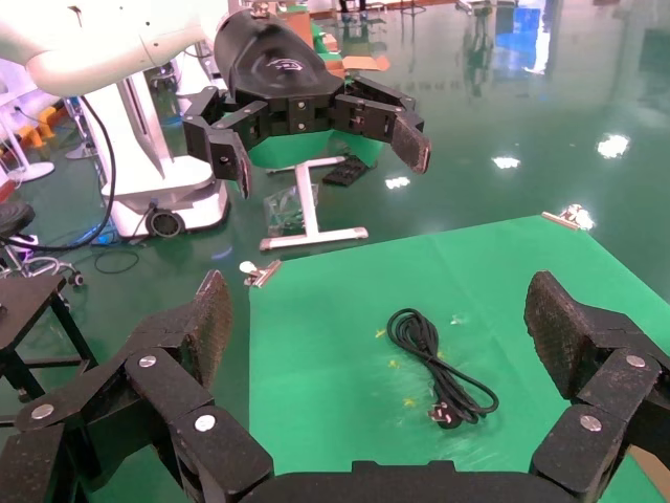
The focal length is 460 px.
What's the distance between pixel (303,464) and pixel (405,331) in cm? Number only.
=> 23.4
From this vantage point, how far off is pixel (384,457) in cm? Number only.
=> 48.9
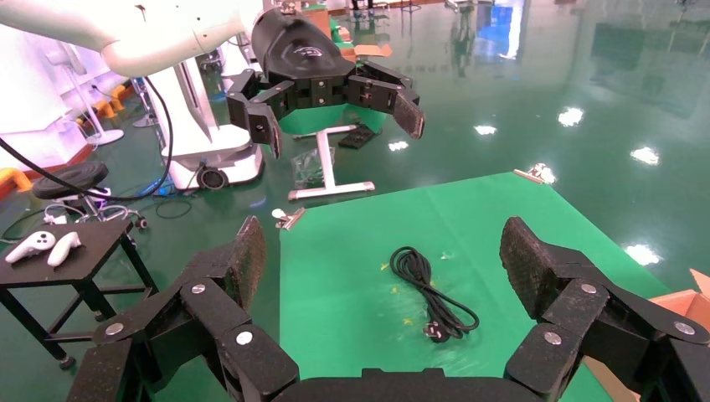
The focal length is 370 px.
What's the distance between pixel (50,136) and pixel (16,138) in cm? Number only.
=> 20.8
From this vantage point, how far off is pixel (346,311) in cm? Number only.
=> 57.6
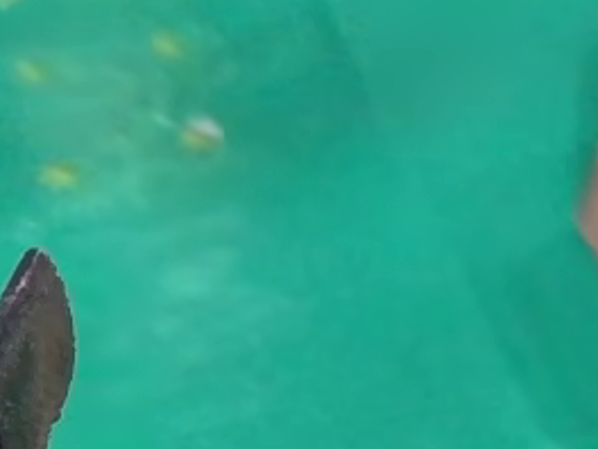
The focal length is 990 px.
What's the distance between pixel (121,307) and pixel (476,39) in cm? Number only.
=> 22.0
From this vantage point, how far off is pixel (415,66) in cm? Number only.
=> 47.0
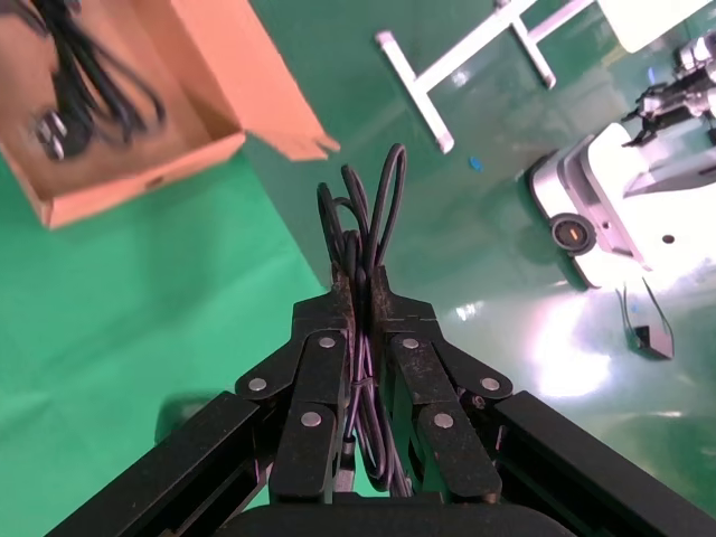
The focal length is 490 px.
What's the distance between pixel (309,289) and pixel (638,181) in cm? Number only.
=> 163.5
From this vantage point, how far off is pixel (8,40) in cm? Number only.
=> 39.0
